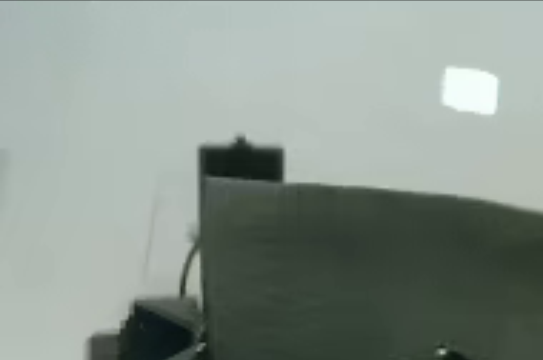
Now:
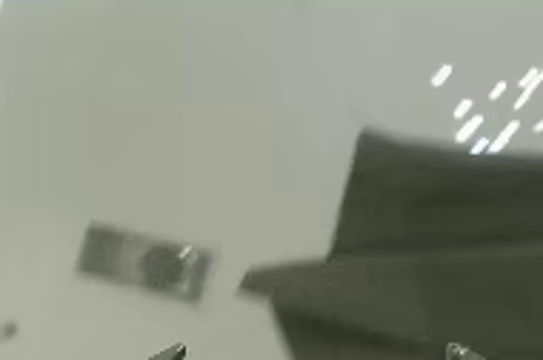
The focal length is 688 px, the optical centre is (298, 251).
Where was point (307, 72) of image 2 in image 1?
out of view
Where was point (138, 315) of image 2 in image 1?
out of view
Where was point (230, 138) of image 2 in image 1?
out of view
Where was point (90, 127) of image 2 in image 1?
out of view
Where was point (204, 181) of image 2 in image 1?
out of view
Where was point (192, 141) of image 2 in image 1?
out of view
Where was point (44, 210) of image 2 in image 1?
out of view
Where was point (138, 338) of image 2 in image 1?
out of view
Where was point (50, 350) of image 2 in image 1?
out of view
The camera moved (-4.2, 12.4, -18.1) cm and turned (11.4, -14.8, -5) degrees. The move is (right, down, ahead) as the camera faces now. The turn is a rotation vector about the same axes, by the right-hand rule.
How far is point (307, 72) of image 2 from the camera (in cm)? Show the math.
Match in image 1: out of view, so can't triangulate
Depth by eye ≈ 37.3 cm
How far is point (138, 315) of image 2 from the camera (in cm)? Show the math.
Match in image 1: out of view, so can't triangulate
Depth by eye ≈ 37.3 cm
